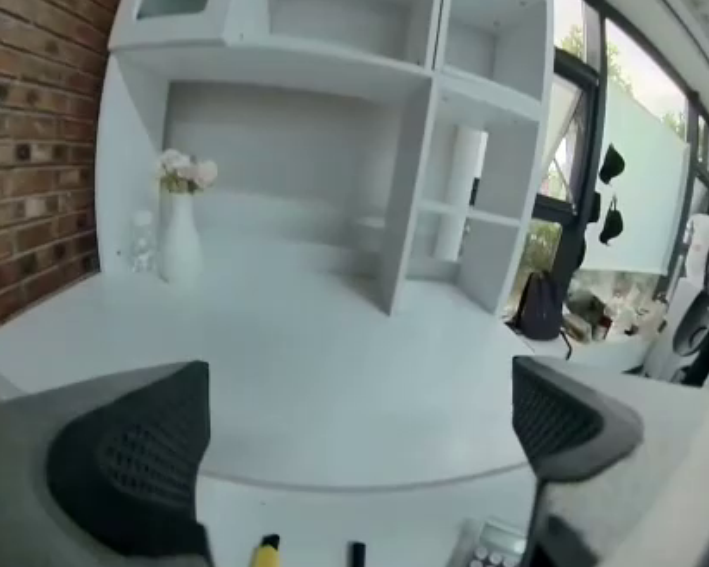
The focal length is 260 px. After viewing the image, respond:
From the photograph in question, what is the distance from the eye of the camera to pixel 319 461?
0.861ft

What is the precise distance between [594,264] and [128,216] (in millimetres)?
2420

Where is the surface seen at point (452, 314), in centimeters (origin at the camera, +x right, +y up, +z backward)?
(23.8, -8.0, -61.5)

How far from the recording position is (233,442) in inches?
10.30

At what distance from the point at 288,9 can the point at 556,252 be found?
5.726ft

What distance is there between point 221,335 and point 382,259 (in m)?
0.442

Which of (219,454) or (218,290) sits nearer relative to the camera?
(219,454)

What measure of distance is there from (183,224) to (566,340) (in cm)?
181.8

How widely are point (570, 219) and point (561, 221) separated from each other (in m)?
0.058

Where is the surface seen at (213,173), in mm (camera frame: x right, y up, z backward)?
(-308, 227, -489)

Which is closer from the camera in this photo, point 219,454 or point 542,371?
point 542,371

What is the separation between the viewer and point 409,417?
1.086ft

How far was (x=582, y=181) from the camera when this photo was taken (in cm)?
108.9

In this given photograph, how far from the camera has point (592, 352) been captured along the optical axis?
1.274 meters

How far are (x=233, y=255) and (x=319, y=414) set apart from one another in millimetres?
560

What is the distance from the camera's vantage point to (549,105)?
0.410 metres

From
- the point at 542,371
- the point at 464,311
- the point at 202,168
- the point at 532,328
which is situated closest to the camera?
the point at 542,371

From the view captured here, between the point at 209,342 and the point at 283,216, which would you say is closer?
the point at 209,342

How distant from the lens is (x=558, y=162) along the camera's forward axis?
1.182 m

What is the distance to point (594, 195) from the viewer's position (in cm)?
113.1

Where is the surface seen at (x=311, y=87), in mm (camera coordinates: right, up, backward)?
(-118, 501, -549)

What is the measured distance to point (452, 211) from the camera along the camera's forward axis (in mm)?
498

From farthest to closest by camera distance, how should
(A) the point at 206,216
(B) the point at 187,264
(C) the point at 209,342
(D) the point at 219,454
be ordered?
(A) the point at 206,216 → (B) the point at 187,264 → (C) the point at 209,342 → (D) the point at 219,454
